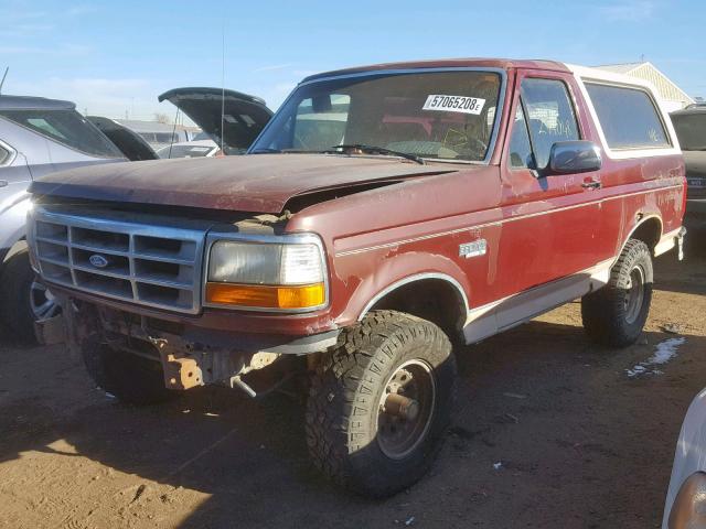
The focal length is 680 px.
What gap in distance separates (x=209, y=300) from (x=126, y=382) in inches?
68.6

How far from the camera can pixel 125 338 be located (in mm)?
3236

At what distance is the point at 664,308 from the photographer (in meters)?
6.66

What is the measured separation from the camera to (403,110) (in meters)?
3.98

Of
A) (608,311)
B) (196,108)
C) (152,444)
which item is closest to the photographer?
(152,444)

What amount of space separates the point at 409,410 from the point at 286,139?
2.09 m

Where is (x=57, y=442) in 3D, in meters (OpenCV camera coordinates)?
(-1.64, 0.99, 3.76)

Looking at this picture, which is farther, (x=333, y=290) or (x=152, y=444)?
(x=152, y=444)

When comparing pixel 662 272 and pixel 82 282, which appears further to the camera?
pixel 662 272

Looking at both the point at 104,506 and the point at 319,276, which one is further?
the point at 104,506

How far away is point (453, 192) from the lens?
128 inches

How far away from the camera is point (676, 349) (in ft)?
17.5

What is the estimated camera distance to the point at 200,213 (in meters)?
2.78

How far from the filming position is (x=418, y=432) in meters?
3.31

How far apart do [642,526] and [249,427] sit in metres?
2.12

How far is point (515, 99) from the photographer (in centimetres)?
385

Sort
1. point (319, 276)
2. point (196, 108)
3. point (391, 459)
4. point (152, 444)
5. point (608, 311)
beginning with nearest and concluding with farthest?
point (319, 276) < point (391, 459) < point (152, 444) < point (608, 311) < point (196, 108)

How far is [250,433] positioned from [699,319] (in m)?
4.48

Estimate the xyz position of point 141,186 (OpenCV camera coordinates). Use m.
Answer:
(-0.92, -0.34, 2.94)

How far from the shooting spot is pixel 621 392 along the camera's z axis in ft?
14.5

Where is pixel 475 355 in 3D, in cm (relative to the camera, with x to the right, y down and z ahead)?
(95, 70, 522)

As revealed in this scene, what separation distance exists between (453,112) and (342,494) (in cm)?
214

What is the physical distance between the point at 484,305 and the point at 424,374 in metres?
0.56
